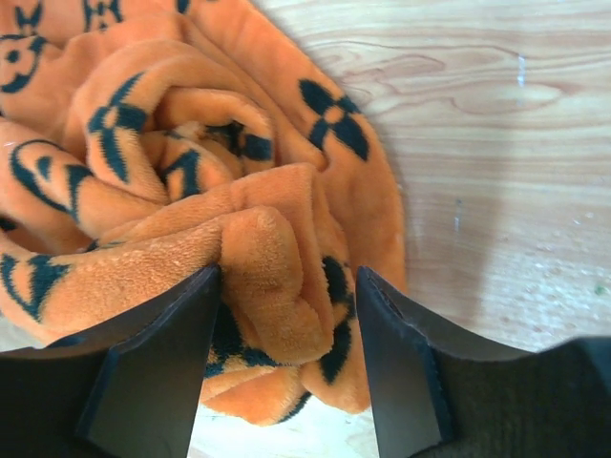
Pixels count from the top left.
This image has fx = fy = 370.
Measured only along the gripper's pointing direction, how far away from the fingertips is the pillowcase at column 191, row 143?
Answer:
approx. 2.3 inches
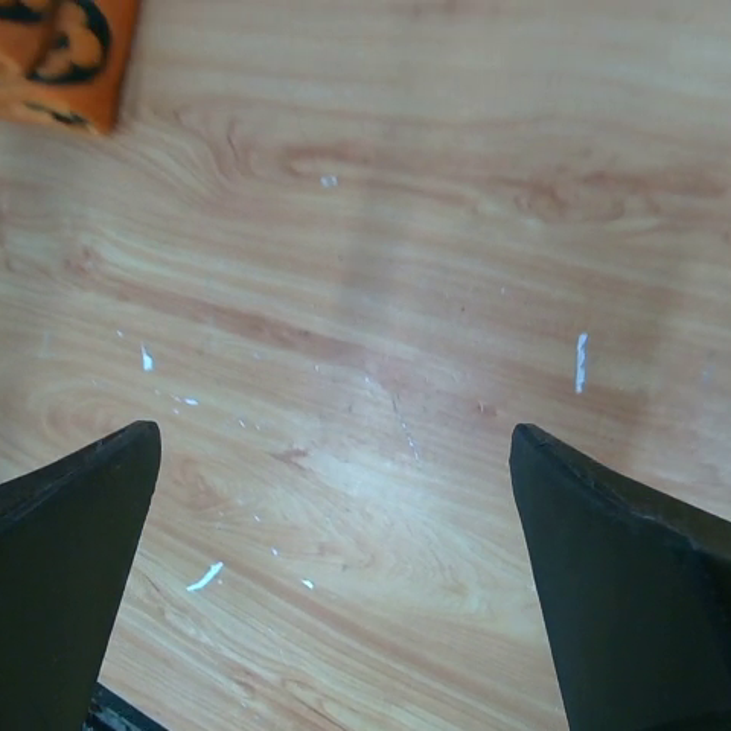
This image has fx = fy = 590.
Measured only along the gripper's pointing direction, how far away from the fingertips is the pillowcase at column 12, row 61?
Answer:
approx. 9.7 inches
